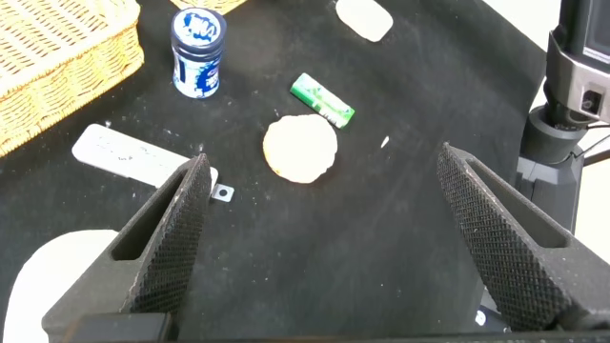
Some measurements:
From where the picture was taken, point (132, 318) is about 62 mm away.
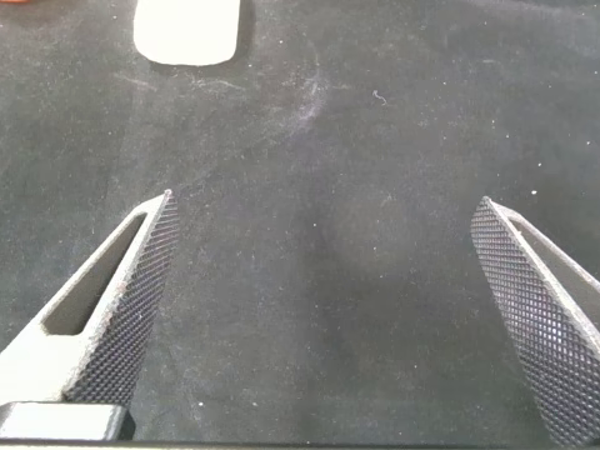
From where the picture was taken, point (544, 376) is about 93 mm away.
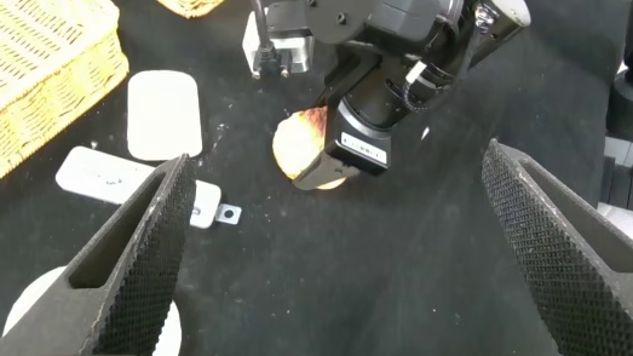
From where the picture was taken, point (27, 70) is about 336 mm away.
